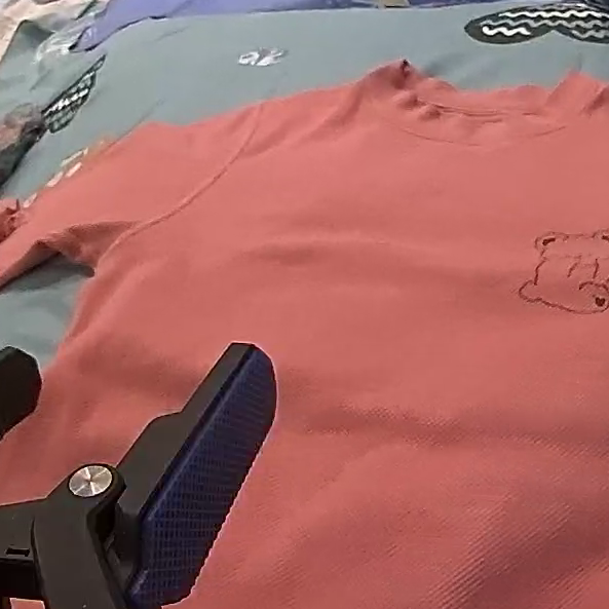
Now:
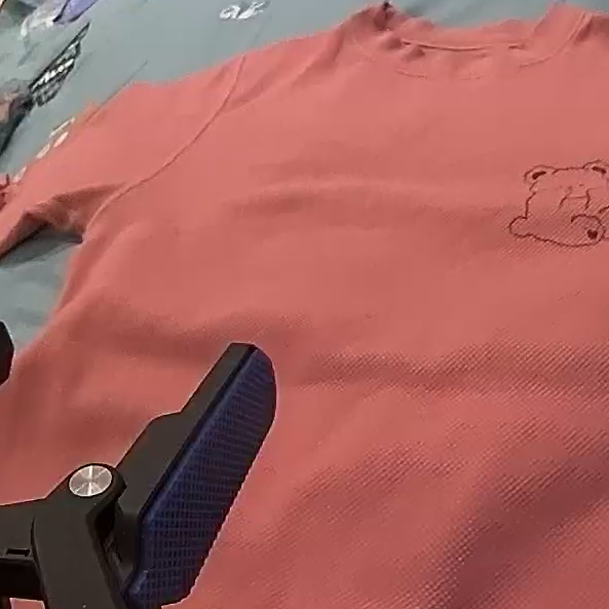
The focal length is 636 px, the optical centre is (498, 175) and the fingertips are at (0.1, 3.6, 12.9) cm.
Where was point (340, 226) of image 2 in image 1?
[352, 281]
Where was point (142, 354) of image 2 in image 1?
[150, 391]
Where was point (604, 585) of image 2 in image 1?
out of view
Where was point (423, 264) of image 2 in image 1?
[433, 323]
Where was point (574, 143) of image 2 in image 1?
[584, 211]
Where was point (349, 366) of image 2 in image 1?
[357, 418]
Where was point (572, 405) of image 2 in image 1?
[574, 465]
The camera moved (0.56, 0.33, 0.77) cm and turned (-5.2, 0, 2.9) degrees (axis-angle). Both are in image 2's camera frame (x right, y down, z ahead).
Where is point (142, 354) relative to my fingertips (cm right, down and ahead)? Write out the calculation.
Same point in image 1: (150, 391)
Lens distortion: large, but it has little effect on this depth
With the camera's turn undone = (150, 391) rotated by (5.2, 0, -2.9) degrees = (169, 345)
Parallax in x = 169 - 142 = 27 px
Pixels from centre = 169 - 498 = -329 px
Depth = (focal length * move right - pixels from centre * move ahead) / parallax = (636 * 0.56 - (-329) * 0.77) / 27 = (356.16 - (-253.33)) / 27 = 609.49 / 27 = 22.6 cm
Right of the camera ≈ -14.8 cm
Down from the camera ≈ 7.4 cm
Offset = (right, down, depth) - fingertips = (-14.8, 7.4, 22.6) - (0.1, 3.6, 12.9) = (-14.9, 3.8, 9.7) cm
Between the fingers? no
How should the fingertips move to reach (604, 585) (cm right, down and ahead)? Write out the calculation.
Same point in image 1: out of view, so can't triangulate
Estimated depth ≈ 15.3 cm
Right of the camera ≈ 3.0 cm
Down from the camera ≈ 11.8 cm
Offset = (right, down, depth) - fingertips = (3.0, 11.8, 15.3) - (0.1, 3.6, 12.9) = (2.9, 8.2, 2.4) cm
Between the fingers? no
